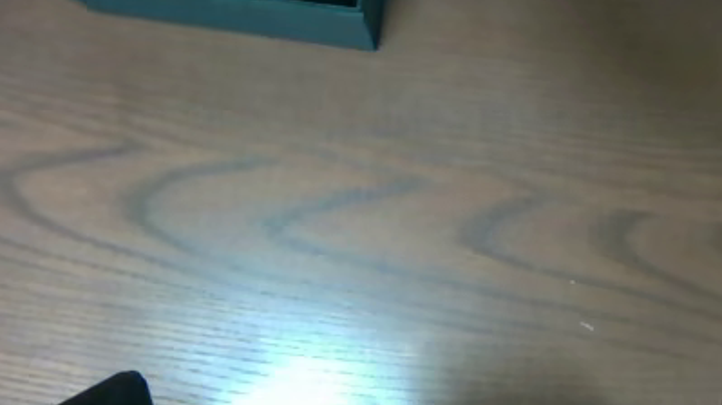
Where along the depth axis is the spot at pixel (136, 103), counting from the camera in cm?
=> 43.2 centimetres.
So how far away from us is the spot at pixel (167, 263) in this picture in cm?
=> 42.7 centimetres.
Compute the depth of the spot at pixel (113, 282) in camera coordinates. [cm]
=> 43.1 centimetres.
Quick one: depth of the spot at pixel (572, 11) in cm?
=> 39.8 centimetres.
Checking: how far is the spot at pixel (652, 125) from my camera right now in cm?
=> 39.0 centimetres.
Estimate the camera's range to the spot at pixel (95, 84). [cm]
=> 43.6 centimetres.
